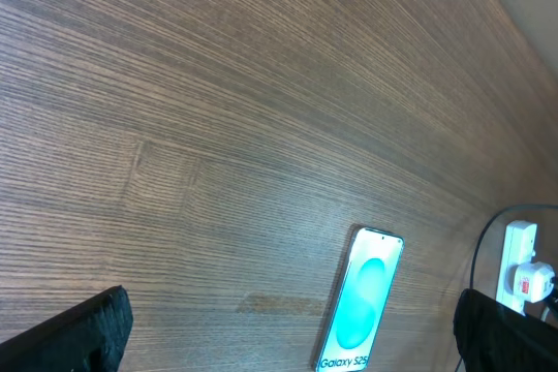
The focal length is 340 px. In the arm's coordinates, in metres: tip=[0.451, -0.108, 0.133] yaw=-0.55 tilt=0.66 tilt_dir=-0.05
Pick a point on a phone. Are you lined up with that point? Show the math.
Phone: at (376, 246)
Spot straight below the gripper: (167, 208)
Gap right in the picture ≈ 0.189 m
Gap up in the picture ≈ -0.058 m
Picture right, in the arm's axes = (cos(yaw), sin(yaw)) = (cos(-0.55), sin(-0.55)) = (0.853, -0.523)
Picture up, in the arm's axes = (-sin(yaw), cos(yaw)) = (0.523, 0.853)
Move = gap right × picture right + gap up × picture up = 0.189 × (0.853, -0.523) + (-0.058) × (0.523, 0.853) = (0.131, -0.148) m
Target = tip + move = (0.451, -0.108) + (0.131, -0.148) = (0.582, -0.256) m
Distance to move = √(0.131² + (-0.148)²) = 0.198 m
Lined up (within 0.02 m)? 0.198 ≥ 0.02, so no
